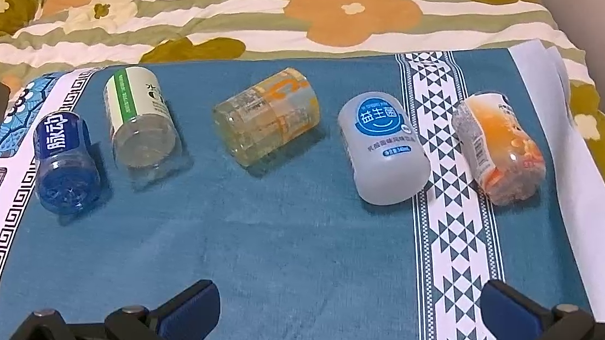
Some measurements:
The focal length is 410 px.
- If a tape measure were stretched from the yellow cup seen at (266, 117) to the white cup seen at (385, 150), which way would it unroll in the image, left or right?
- right
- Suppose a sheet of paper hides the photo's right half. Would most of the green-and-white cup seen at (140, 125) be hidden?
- no
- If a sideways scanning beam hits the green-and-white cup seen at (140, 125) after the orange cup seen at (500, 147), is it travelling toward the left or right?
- left
